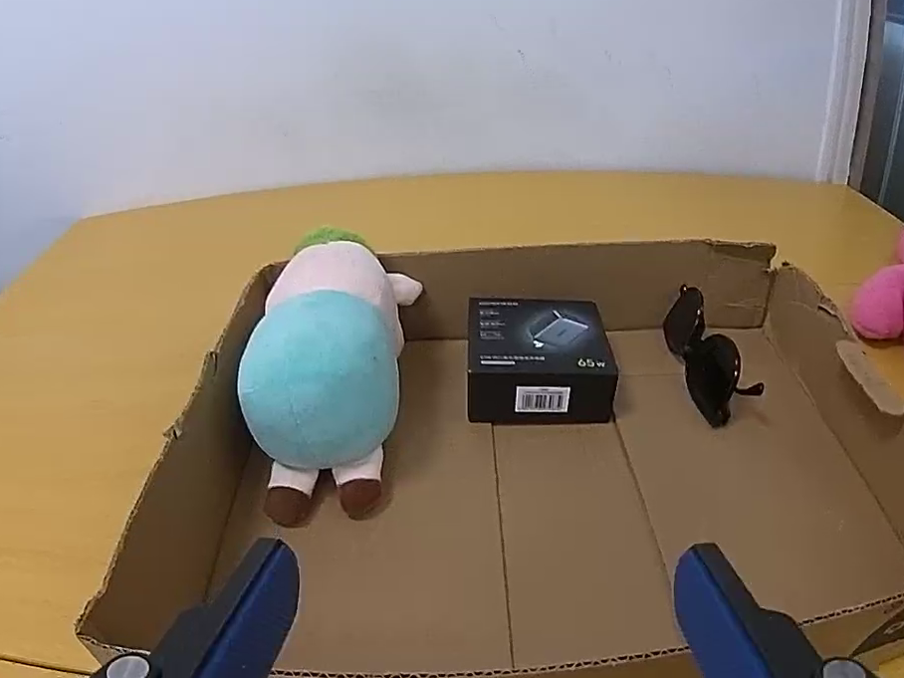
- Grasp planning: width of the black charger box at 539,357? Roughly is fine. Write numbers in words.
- one hundred millimetres
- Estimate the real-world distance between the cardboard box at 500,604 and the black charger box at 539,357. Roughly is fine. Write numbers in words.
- one hundred seventy-one millimetres
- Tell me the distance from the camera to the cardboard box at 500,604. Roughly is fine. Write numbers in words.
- three hundred four millimetres
